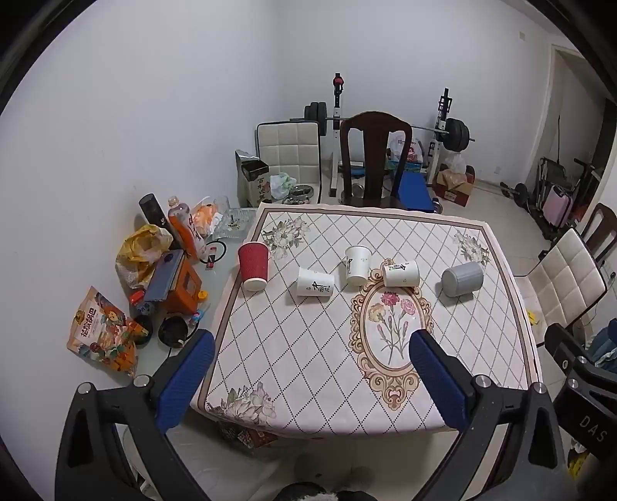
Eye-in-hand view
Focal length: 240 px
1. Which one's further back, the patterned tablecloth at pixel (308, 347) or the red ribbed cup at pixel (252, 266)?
The red ribbed cup.
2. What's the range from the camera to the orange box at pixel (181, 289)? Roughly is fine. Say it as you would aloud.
Fifty-four centimetres.
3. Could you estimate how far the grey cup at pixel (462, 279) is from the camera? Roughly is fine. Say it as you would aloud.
Fifty-four centimetres.
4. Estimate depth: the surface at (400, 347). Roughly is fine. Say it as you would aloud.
Fifty-one centimetres.
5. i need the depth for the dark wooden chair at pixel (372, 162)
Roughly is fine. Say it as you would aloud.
One hundred thirty-two centimetres.
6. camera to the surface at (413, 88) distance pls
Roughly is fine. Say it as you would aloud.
One hundred sixty-nine centimetres.
